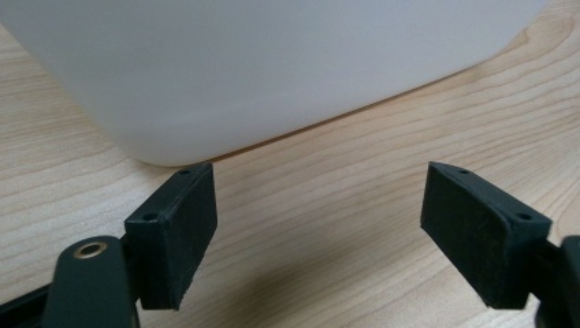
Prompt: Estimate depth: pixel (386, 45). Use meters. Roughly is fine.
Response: 0.12

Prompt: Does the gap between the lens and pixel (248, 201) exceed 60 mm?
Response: yes

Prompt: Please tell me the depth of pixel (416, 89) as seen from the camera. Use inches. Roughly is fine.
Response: 7

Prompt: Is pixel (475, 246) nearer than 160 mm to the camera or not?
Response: yes

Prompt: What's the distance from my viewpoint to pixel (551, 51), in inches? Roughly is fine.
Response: 9

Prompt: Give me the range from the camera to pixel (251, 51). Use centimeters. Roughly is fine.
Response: 9

